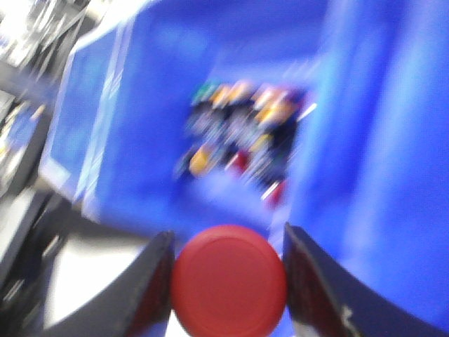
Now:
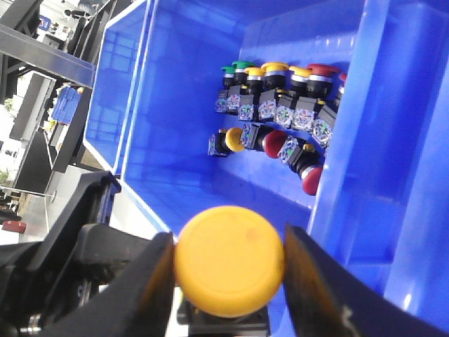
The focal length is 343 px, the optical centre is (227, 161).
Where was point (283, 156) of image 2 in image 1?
[250, 174]
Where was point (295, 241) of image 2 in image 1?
on the gripper
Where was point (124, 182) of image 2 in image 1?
[93, 201]
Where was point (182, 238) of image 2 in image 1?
moved
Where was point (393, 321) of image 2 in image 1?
on the gripper
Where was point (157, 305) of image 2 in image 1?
on the gripper
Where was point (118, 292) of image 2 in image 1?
on the gripper
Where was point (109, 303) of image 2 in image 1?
on the gripper
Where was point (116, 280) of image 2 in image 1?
on the gripper
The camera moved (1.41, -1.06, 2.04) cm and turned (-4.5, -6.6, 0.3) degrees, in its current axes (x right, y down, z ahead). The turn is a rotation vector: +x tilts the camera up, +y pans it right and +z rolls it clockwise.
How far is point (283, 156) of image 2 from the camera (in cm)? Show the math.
Same point in image 1: (250, 174)
Lens distortion: small
With the camera's turn undone = (250, 174) rotated by (4.5, 6.6, -0.3) degrees = (290, 147)
Parallax in y = 147 - 156 = -9 px, too small to triangulate
Depth: about 39.1 cm
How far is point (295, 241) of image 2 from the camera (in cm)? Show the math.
Same point in image 1: it moves with the camera, so can't triangulate
Depth: about 10.1 cm
